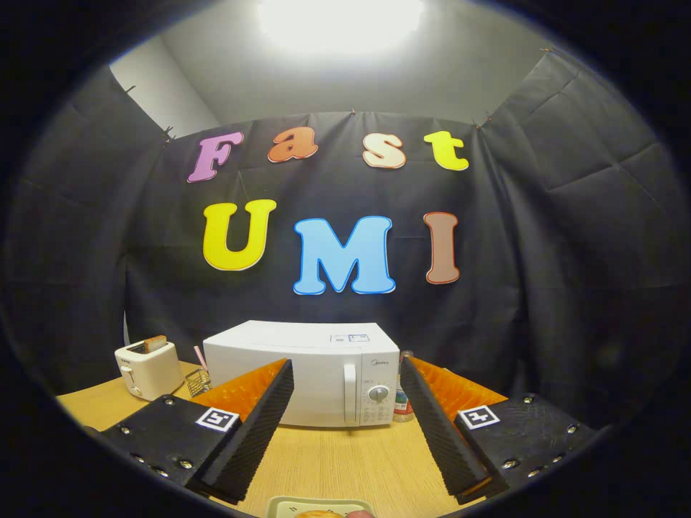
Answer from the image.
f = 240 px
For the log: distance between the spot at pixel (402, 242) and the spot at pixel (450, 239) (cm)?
18.6
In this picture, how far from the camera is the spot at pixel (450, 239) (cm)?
79.3
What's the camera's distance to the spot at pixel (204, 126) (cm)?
164.9
